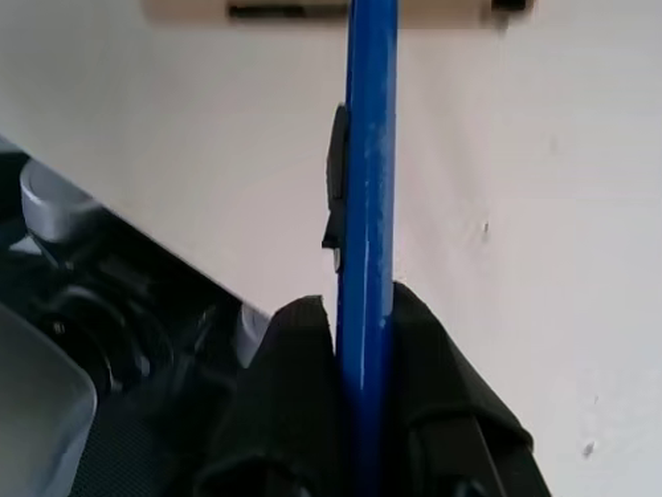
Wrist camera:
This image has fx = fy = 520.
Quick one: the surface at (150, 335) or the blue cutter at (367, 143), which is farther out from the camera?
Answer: The surface at (150, 335).
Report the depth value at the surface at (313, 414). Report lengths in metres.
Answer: 0.060 metres.
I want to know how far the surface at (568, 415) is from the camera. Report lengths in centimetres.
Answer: 21.1 centimetres.
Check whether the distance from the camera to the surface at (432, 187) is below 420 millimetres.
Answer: Yes.
